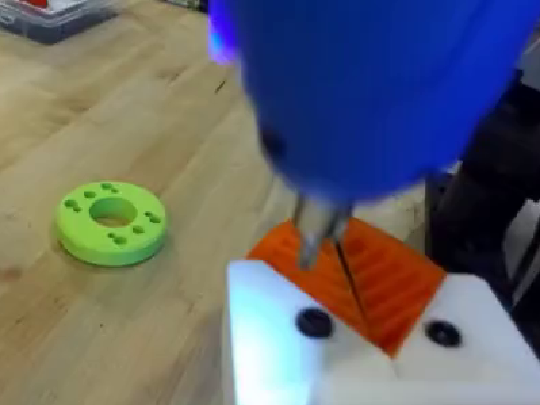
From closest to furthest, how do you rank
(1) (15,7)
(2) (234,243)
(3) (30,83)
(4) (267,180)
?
1. (2) (234,243)
2. (4) (267,180)
3. (3) (30,83)
4. (1) (15,7)

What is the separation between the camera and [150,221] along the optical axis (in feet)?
1.312

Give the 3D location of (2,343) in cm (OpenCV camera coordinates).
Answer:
(-16.9, 8.9, 29.3)

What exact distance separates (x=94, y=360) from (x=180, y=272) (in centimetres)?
10.1

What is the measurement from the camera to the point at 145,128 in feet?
1.775

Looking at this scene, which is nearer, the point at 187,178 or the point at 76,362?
the point at 76,362

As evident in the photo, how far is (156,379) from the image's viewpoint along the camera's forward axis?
0.305m

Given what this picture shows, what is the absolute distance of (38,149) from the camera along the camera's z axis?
46.0cm

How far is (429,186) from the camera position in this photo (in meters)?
0.567

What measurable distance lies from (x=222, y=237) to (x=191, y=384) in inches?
5.78

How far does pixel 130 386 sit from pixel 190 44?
602mm

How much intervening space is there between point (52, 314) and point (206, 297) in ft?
0.367

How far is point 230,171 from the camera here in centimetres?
51.4

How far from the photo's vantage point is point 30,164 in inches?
17.32

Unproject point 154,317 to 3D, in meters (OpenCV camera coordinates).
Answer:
(-0.082, 0.082, 0.342)

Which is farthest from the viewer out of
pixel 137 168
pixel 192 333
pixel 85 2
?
pixel 85 2

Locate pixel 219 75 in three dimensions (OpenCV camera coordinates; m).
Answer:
(-0.072, -0.182, 0.703)

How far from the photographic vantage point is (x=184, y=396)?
0.987 feet

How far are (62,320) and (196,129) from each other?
302 millimetres

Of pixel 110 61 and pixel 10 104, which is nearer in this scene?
pixel 10 104

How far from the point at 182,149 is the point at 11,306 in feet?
0.844

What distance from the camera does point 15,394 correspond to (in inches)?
10.65

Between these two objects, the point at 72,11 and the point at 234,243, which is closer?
the point at 234,243
